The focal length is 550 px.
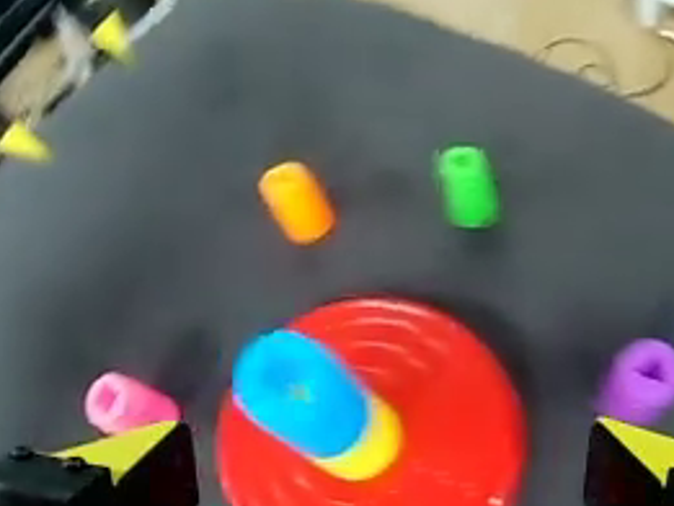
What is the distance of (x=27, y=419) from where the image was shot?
39.0cm

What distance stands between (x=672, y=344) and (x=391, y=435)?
0.548 feet

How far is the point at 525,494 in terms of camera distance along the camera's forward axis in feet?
0.837

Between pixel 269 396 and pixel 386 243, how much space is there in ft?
0.622

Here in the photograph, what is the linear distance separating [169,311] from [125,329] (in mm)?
43

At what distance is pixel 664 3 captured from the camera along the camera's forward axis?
1.340 meters

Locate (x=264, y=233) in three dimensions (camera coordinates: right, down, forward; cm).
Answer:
(-5.4, -1.4, 40.6)

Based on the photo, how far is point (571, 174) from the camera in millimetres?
346

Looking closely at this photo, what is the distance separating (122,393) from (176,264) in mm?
136

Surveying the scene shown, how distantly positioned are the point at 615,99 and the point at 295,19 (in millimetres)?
347

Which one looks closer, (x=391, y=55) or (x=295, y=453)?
(x=295, y=453)

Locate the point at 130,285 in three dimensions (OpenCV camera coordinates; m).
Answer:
(-0.170, 0.027, 0.426)

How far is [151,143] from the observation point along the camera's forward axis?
51.8cm

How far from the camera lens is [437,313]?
0.981 ft

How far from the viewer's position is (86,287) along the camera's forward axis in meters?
0.441

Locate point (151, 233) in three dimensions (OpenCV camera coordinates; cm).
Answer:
(-15.9, -1.6, 44.8)

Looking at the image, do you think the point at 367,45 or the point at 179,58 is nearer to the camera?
the point at 367,45

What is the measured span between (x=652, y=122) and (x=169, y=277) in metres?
0.385

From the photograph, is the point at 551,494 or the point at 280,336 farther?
the point at 551,494

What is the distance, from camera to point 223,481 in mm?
292

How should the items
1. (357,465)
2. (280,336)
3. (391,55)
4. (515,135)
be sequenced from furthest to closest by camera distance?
(391,55)
(515,135)
(357,465)
(280,336)

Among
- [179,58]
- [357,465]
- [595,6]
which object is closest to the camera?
[357,465]

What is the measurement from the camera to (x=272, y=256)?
1.288 ft
